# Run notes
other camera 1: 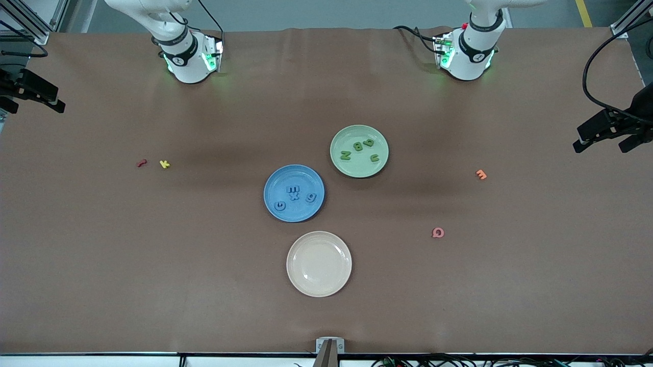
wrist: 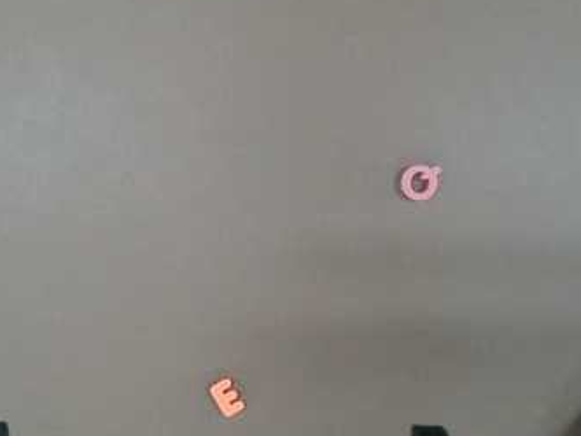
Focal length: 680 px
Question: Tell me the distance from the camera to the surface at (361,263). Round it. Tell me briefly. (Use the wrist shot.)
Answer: It's roughly 25 in from the lens.

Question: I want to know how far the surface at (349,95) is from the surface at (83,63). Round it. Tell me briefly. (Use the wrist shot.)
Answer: Roughly 9 in in a straight line.

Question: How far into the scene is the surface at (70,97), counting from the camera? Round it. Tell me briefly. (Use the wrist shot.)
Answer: About 23 in from the camera.

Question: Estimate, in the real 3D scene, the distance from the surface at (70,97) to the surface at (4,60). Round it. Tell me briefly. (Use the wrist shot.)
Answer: Straight line: 3 in.

